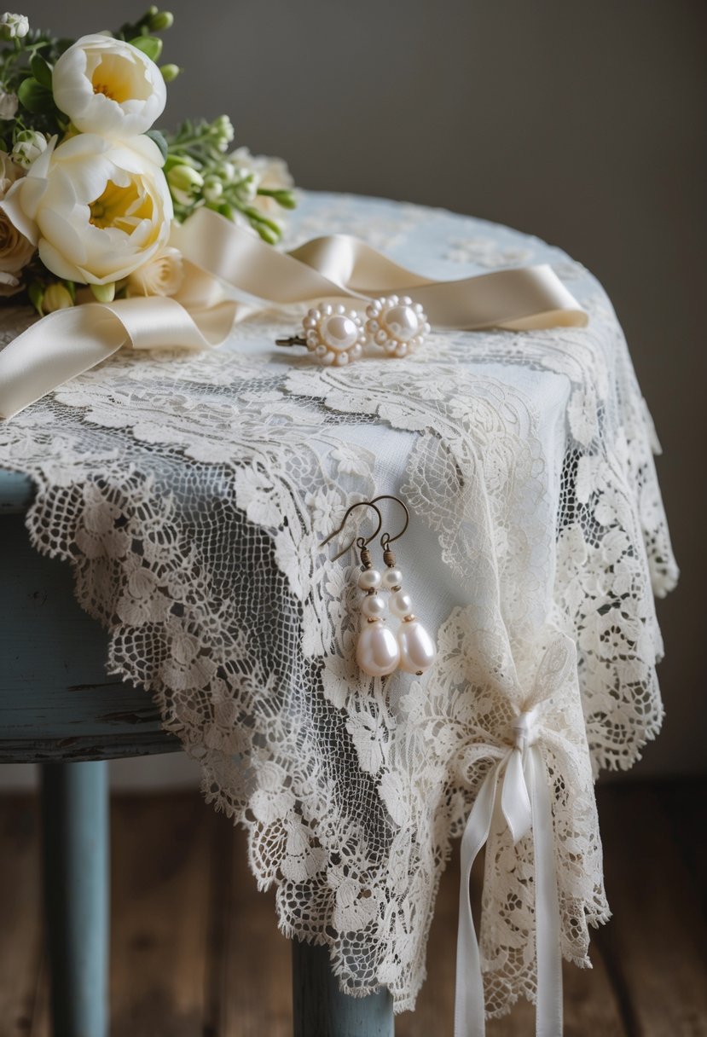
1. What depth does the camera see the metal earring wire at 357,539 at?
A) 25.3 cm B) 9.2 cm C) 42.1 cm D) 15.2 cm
C) 42.1 cm
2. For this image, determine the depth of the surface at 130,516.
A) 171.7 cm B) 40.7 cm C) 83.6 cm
B) 40.7 cm
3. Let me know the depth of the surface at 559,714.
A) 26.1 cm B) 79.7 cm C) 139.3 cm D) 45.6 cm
D) 45.6 cm
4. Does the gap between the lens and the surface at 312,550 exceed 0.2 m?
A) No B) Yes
B) Yes
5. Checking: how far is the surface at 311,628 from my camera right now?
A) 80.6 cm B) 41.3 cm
B) 41.3 cm
